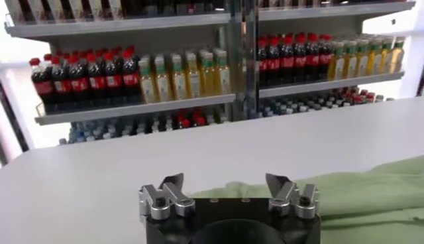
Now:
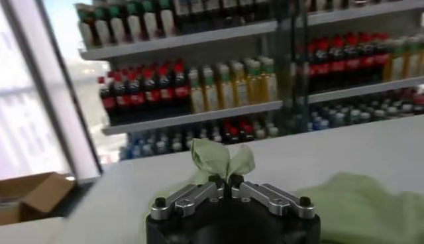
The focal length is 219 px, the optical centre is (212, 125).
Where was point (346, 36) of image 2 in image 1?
[296, 34]
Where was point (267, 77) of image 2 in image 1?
[220, 70]
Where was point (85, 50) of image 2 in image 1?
[12, 25]
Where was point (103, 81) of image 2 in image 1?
[37, 64]
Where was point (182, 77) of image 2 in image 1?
[131, 65]
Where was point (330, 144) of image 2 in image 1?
[266, 131]
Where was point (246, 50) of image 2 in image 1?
[203, 43]
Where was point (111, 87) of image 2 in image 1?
[48, 70]
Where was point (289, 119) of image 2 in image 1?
[243, 113]
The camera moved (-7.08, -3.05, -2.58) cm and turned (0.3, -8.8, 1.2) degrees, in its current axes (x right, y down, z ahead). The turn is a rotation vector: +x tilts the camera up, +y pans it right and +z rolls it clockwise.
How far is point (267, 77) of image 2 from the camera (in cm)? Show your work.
In image 1: (220, 70)
Lens distortion: small
With the camera's turn undone = (220, 70) rotated by (-0.3, 8.8, -1.2) degrees = (253, 70)
Parallax in x = 253 − 267 = -14 px
Pixels from centre = 253 − 212 = 41 px
Depth = (focal length × move right − pixels from centre × move ahead) ÷ parallax = (219 × (-7.08) − 41 × (-2.58)) ÷ (-14) = (-1550.52 − (-105.78)) ÷ (-14) = -1444.74 ÷ (-14) = 103.2 cm
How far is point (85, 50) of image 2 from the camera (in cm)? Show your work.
In image 1: (12, 25)
Lens distortion: small
With the camera's turn undone = (12, 25) rotated by (-0.3, 8.8, -1.2) degrees = (65, 41)
Parallax in x = 65 − 85 = -20 px
Pixels from centre = 65 − 212 = -147 px
Depth = (focal length × move right − pixels from centre × move ahead) ÷ parallax = (219 × (-7.08) − (-147) × (-2.58)) ÷ (-20) = (-1550.52 − 379.26) ÷ (-20) = -1929.78 ÷ (-20) = 96.5 cm
